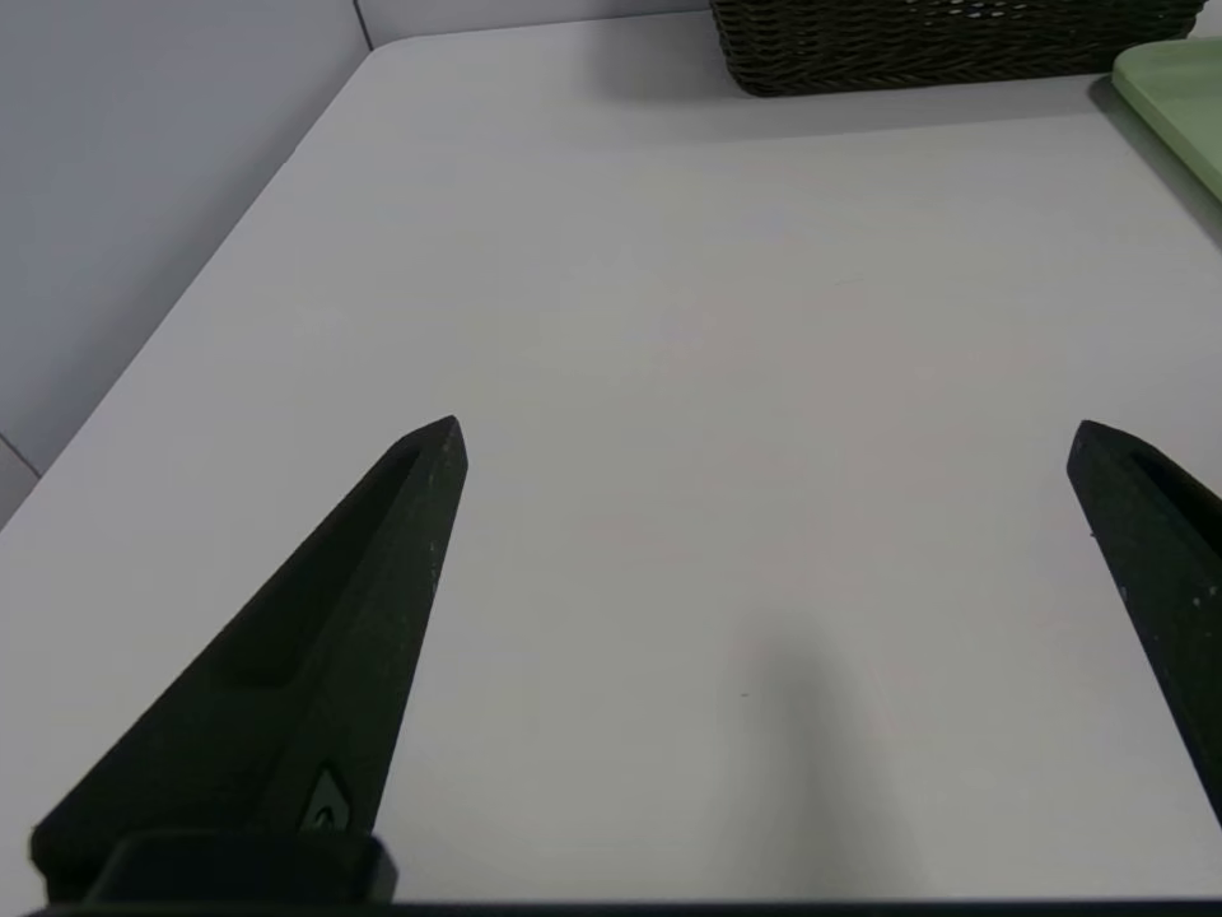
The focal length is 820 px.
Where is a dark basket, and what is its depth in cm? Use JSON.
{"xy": [959, 45], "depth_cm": 41.6}
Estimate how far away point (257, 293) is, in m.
0.349
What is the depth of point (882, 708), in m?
0.191
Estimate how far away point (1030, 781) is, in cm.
17.6
